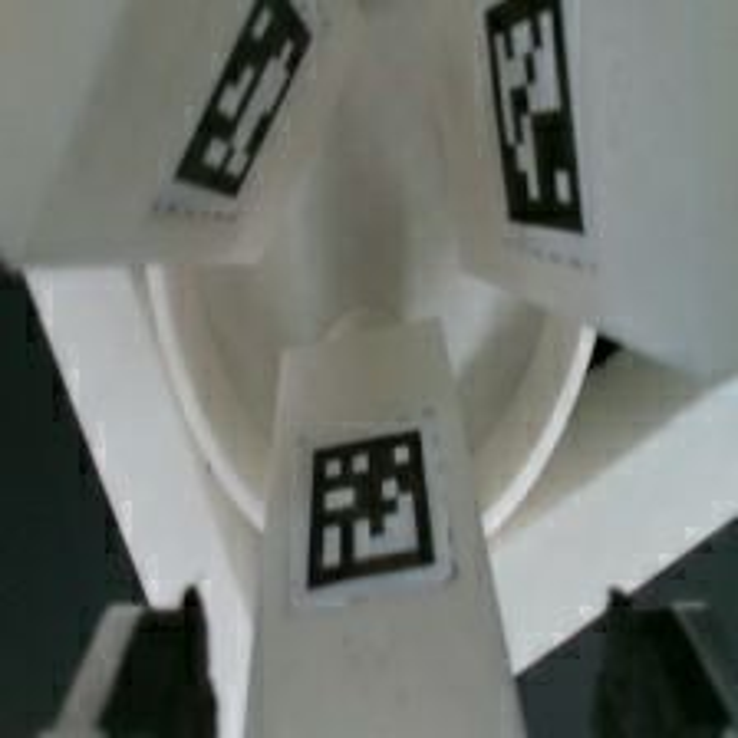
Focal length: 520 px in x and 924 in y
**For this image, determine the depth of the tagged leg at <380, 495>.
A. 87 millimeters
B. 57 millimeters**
A.

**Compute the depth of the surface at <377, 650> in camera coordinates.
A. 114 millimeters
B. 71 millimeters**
B.

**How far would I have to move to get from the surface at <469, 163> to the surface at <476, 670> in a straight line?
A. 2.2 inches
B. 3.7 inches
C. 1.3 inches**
A.

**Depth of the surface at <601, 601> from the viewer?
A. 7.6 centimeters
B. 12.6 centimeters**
B.

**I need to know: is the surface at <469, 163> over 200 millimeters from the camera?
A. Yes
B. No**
B.

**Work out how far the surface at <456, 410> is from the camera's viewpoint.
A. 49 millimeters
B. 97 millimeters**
B.

